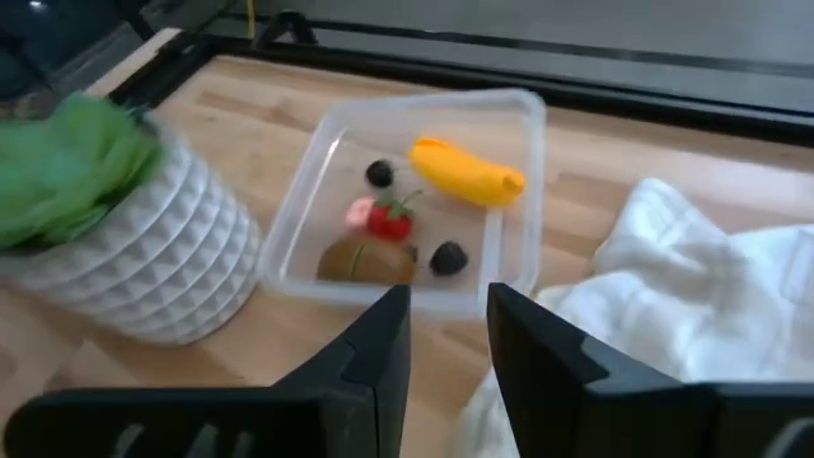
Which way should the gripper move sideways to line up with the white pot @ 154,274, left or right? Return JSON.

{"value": "left"}

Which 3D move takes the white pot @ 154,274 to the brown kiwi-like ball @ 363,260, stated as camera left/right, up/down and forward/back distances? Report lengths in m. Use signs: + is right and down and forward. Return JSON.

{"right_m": 0.128, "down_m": -0.008, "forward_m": 0.011}

